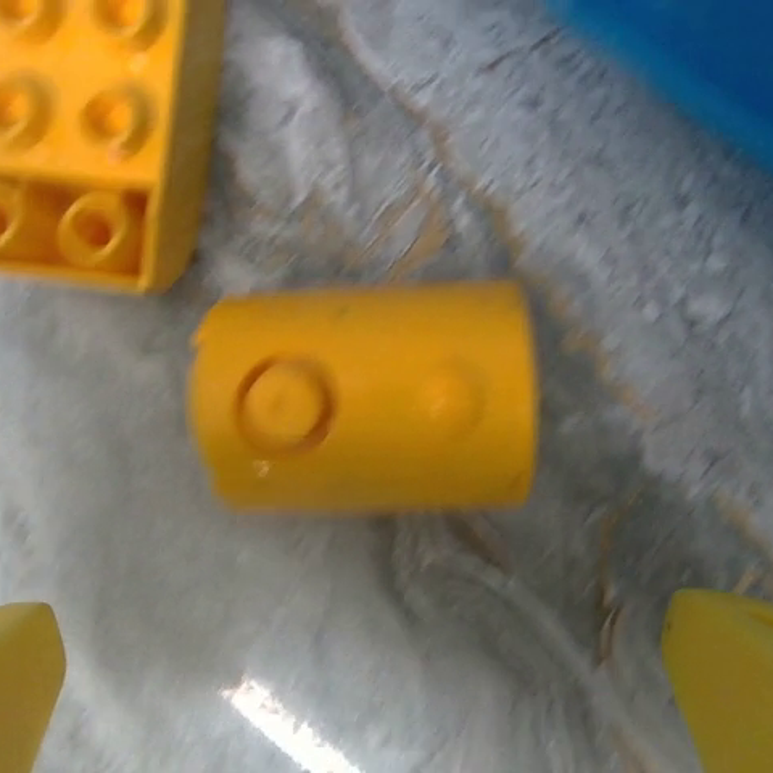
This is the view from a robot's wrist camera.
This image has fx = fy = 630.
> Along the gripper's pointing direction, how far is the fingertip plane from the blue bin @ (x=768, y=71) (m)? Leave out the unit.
0.011
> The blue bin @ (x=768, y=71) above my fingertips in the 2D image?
yes
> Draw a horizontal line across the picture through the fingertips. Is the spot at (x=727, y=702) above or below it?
below
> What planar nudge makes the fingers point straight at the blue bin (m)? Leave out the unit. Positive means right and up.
[0.047, 0.074]
